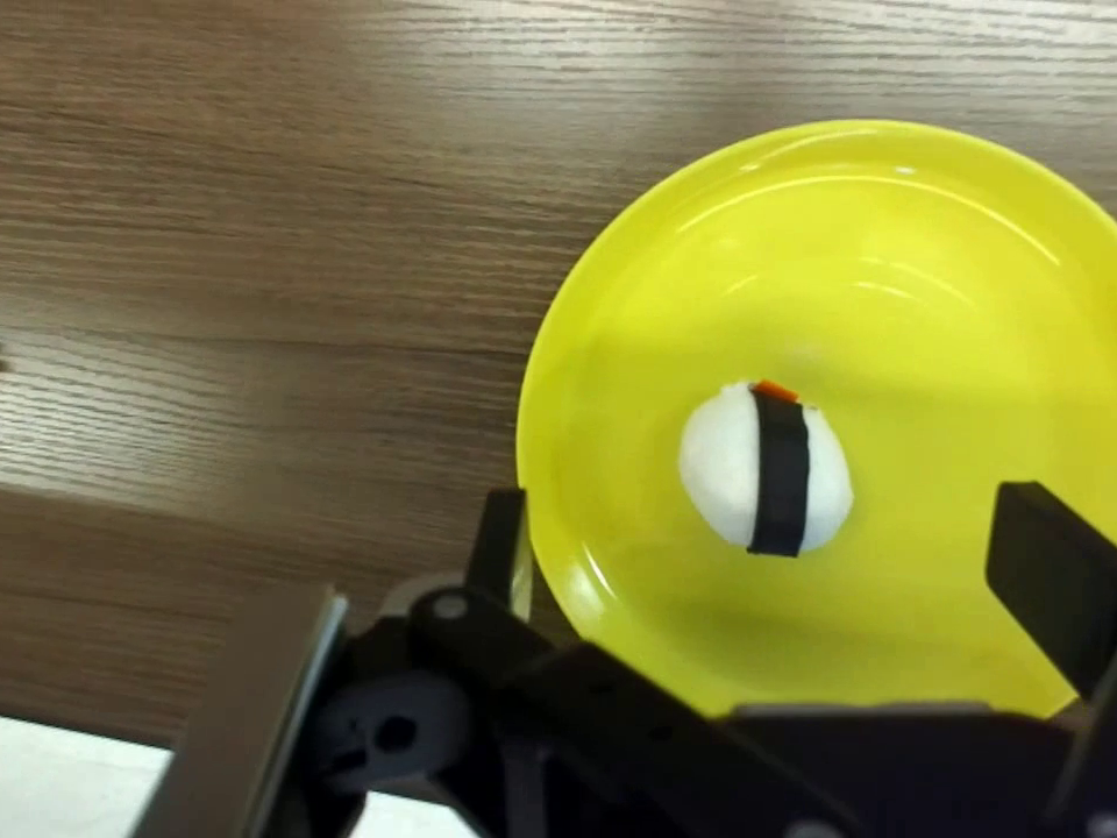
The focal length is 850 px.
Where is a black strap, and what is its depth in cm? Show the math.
Pixel: (782, 474)
Endpoints: (777, 554), (781, 398)
Apparent size = √((781 − 777)² + (554 − 398)²) = 156 px
Actual size ≈ 4.4 cm
Distance = focal length × actual size / apparent size = 850 × 4.4 / 156 = 24.0 cm
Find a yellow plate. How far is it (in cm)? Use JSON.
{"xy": [943, 350], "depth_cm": 24.8}
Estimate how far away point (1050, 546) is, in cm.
14.2
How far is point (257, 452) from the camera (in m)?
0.293
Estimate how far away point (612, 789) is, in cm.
8.4
